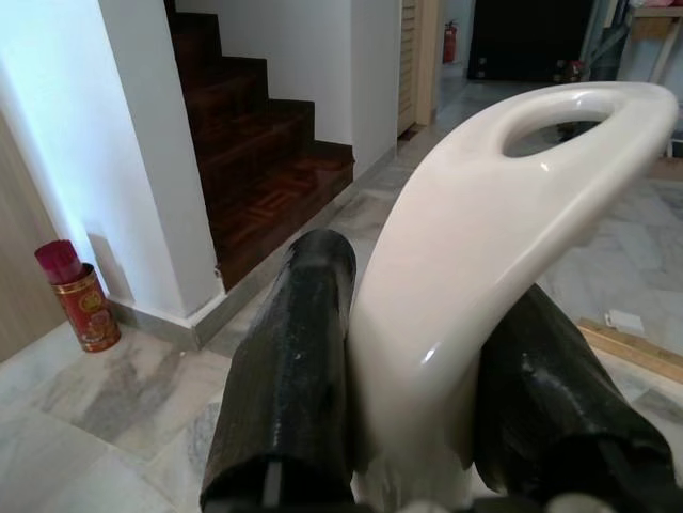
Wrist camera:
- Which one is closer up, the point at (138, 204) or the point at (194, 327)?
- the point at (138, 204)
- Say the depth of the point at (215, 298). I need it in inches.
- 45.1 inches
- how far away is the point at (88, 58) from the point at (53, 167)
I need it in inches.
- 13.0 inches
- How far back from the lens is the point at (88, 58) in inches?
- 31.7 inches
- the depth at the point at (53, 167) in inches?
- 39.8 inches
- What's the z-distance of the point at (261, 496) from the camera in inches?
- 2.7 inches
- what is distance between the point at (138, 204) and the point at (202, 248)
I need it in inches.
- 7.3 inches
